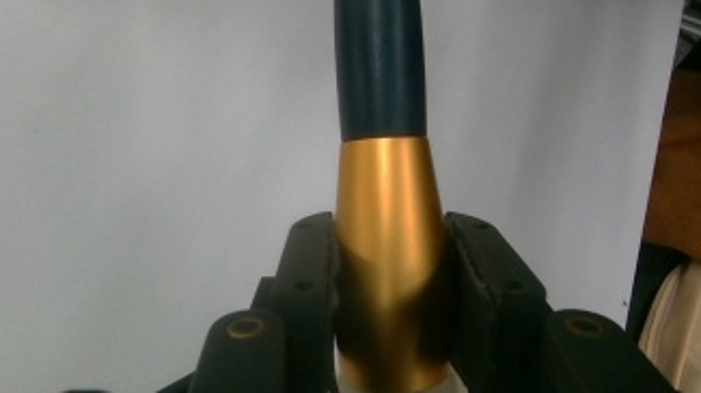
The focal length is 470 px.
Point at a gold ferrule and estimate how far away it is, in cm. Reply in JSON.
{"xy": [393, 331], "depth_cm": 8.0}
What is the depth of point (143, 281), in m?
0.188
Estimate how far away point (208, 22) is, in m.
0.224
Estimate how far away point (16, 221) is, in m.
0.188
